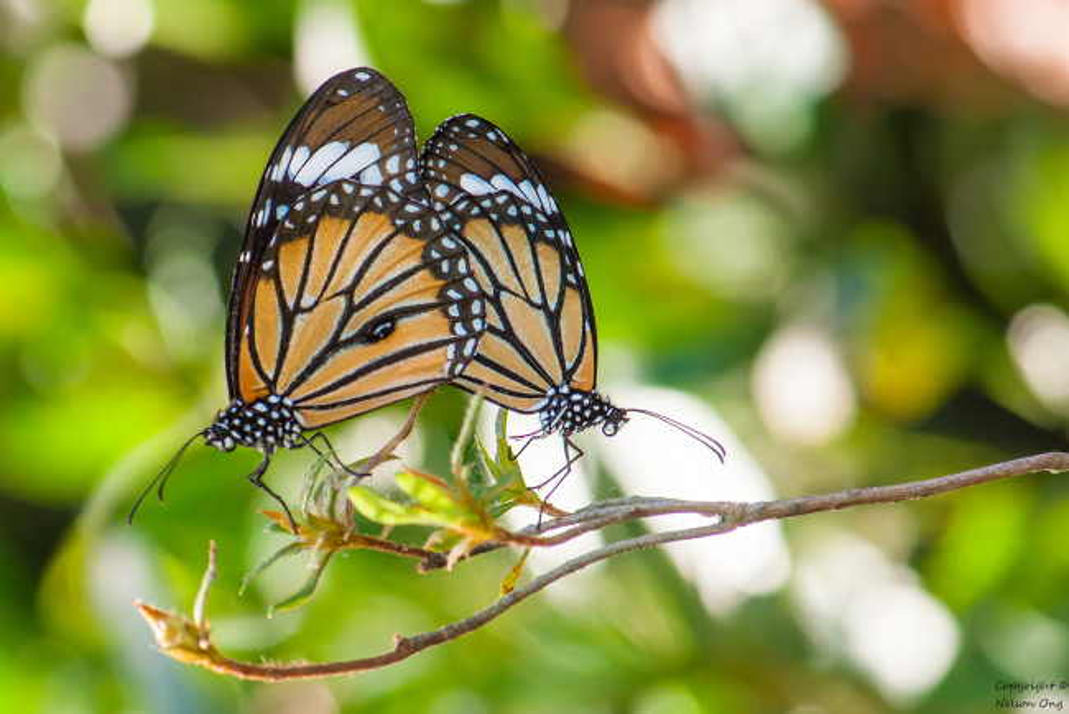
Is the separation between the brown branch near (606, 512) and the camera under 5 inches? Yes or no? no
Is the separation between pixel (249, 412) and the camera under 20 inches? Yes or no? yes
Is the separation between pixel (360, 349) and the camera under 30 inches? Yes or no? yes
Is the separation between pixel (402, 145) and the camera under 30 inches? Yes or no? yes
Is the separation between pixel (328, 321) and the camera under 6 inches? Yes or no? no
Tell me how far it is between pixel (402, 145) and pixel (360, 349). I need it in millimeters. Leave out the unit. 42
